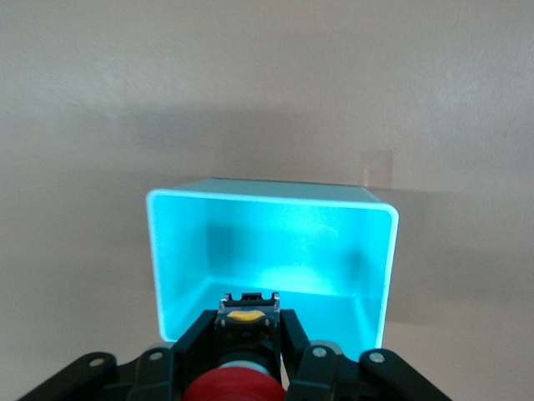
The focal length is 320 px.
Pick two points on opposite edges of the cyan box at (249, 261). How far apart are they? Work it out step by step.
Real size ~ 14.1 cm
Endpoints: (151, 252), (390, 276)
Size in pixels = sqrt((390 - 151)**2 + (276 - 252)**2) = 240 px
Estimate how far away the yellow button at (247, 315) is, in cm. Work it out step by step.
Real size ~ 1.6 cm
Endpoints: (228, 317), (264, 315)
Size in pixels = sqrt((264 - 228)**2 + (317 - 315)**2) = 36 px
Depth = focal length * real size / size in pixels = 320 * 1.6 / 36 = 14.2 cm
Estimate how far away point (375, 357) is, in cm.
10.9
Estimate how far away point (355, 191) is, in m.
0.215
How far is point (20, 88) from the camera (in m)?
0.263
